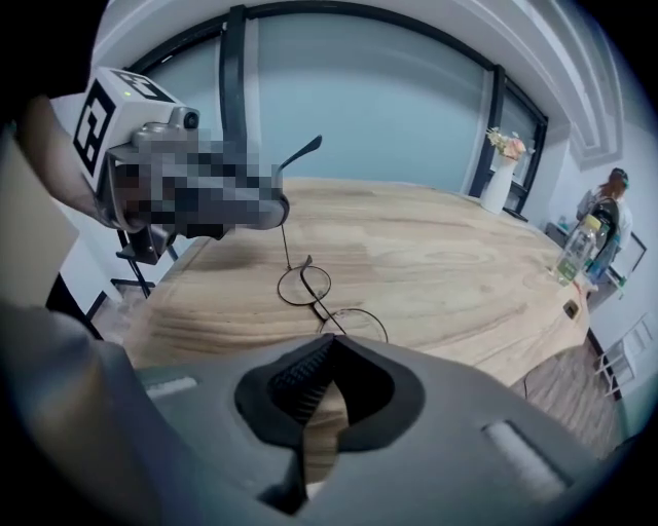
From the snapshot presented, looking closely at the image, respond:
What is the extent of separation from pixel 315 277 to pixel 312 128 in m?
0.945

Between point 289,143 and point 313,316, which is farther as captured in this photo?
point 289,143

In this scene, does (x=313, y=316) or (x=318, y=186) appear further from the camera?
(x=318, y=186)

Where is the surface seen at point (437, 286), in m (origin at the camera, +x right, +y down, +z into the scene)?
(0.124, 0.029, 0.160)

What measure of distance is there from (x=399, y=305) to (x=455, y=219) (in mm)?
349

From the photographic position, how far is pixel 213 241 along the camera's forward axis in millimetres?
215

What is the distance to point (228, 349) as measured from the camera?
0.332ft

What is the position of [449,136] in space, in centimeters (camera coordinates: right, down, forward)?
(80.4, -84.8, 72.7)

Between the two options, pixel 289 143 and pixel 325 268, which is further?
pixel 289 143

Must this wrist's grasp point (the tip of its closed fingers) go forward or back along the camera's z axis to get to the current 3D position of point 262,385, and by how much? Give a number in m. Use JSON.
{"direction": "back", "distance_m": 0.061}

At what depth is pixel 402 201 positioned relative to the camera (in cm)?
39.2

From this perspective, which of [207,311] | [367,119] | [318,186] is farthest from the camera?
[367,119]

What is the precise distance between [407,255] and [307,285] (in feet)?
0.463

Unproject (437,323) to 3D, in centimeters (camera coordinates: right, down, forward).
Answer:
(10.0, 5.8, 12.4)

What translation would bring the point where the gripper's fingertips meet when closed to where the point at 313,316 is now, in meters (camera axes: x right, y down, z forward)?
(-0.009, -0.005, 0.024)

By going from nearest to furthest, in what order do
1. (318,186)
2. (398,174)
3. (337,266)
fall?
(337,266)
(318,186)
(398,174)

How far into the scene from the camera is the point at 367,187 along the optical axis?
50.1 centimetres

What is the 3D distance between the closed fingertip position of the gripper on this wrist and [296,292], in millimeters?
56

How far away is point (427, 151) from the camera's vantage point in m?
0.809

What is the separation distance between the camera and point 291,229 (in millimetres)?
249

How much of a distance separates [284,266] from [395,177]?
3.463 feet

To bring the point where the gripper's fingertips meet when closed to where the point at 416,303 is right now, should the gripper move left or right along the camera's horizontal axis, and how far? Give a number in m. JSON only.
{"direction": "right", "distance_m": 0.093}

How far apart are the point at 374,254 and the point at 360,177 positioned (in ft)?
2.952

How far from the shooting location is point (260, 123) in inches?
26.23

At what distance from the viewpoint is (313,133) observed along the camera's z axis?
734mm

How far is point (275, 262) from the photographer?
0.184 meters

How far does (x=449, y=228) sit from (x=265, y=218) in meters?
0.350
